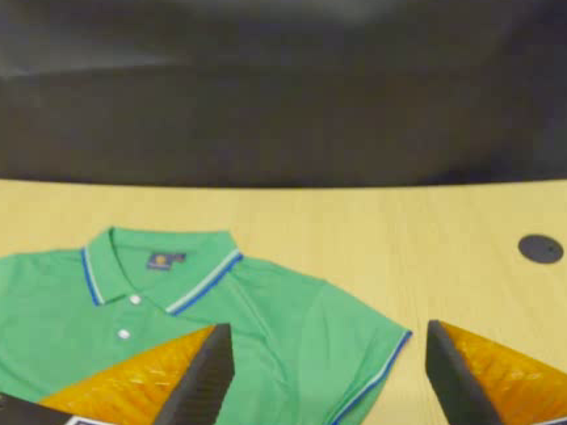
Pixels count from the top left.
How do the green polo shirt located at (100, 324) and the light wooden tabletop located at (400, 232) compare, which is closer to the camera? The green polo shirt
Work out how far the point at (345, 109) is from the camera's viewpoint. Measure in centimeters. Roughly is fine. 48 cm
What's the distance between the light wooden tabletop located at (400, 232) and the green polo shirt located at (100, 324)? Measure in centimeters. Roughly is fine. 33 cm
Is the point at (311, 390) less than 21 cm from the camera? No
